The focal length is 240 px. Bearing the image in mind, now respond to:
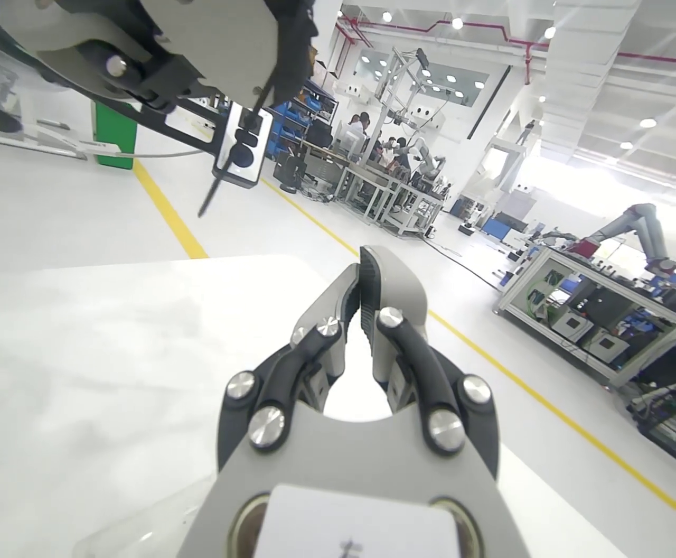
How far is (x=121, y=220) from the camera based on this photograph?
4.650 feet

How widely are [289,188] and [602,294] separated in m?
4.014

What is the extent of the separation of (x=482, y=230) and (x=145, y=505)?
7068 mm

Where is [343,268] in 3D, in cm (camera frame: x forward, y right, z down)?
(221.3, -13.7, 6.5)

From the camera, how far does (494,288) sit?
12.307 ft

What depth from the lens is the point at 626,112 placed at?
4558mm

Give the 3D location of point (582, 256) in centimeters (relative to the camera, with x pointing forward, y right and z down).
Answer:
(262.2, 249.4, -5.7)

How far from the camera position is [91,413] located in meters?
0.191

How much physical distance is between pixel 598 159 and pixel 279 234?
6.995 meters

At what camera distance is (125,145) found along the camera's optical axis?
1809mm

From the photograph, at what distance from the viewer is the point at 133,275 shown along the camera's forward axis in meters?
0.327

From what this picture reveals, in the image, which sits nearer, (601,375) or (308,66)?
(308,66)

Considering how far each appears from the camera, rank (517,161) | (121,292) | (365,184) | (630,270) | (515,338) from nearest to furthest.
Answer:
1. (121,292)
2. (515,338)
3. (630,270)
4. (365,184)
5. (517,161)

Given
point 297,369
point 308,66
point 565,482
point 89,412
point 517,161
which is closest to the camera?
point 297,369

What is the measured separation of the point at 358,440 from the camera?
5.5 cm

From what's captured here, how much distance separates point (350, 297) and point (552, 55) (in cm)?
662.9

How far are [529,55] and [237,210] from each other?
6.427m

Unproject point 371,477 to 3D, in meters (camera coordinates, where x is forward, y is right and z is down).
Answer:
(0.050, 0.003, 0.046)

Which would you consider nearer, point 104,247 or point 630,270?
point 104,247

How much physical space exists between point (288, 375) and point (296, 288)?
40.4 centimetres

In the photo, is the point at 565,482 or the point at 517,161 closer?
the point at 565,482

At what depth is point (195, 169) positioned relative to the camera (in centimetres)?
259.6

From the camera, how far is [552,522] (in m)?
0.275
